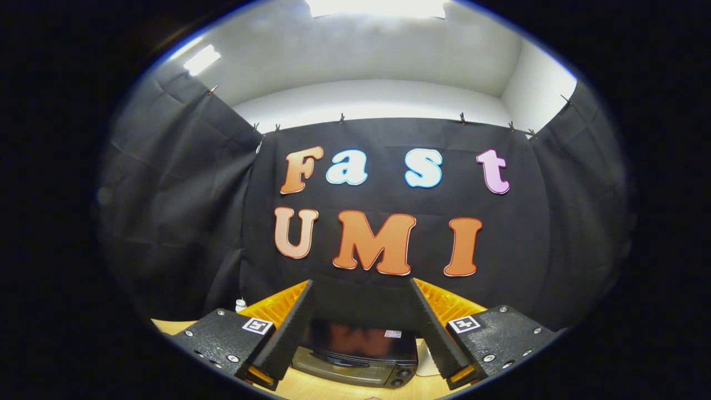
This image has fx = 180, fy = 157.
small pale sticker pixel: column 392, row 334
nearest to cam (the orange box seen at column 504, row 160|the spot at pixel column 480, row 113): no orange box visible
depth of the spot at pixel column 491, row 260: 23.3 inches
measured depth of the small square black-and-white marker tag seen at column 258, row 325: 2.4 inches
